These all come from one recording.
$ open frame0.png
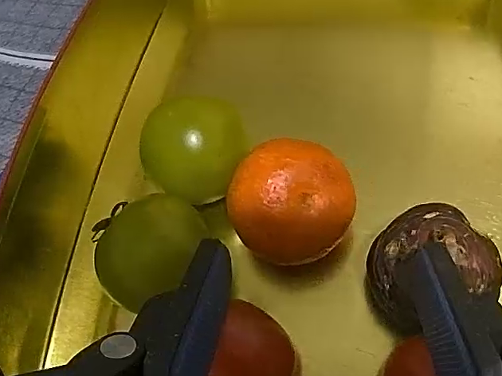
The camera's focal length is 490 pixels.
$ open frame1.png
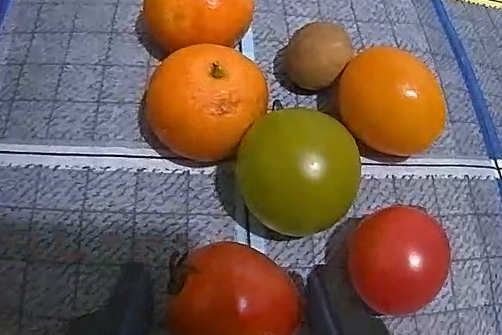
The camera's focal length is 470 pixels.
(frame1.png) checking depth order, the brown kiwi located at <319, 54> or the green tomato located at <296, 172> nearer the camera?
The green tomato.
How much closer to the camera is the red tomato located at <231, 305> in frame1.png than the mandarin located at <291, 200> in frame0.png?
32 mm.
